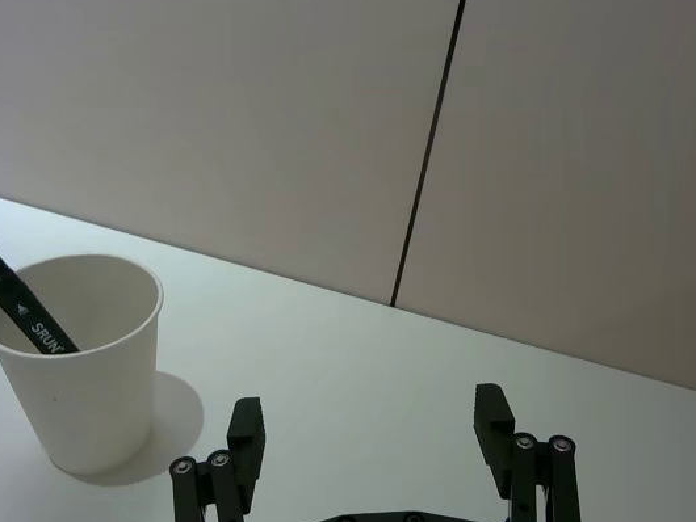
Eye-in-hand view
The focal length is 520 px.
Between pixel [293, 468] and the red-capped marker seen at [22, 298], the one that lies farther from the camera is pixel [293, 468].
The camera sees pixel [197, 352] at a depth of 0.419 m.
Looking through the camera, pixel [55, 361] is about 0.243 m away.
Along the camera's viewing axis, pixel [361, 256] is 0.475 m out.
